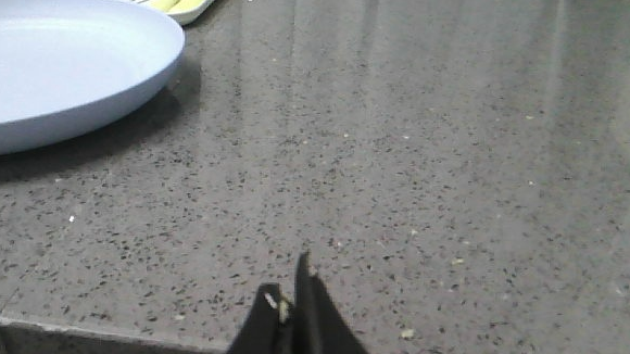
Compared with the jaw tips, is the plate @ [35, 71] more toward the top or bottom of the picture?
The plate @ [35, 71] is closer to the top edge than the jaw tips.
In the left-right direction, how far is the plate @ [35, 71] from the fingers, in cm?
Roughly 17.2 centimeters left for the plate @ [35, 71].
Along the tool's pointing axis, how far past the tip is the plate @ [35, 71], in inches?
Roughly 10.5 inches.
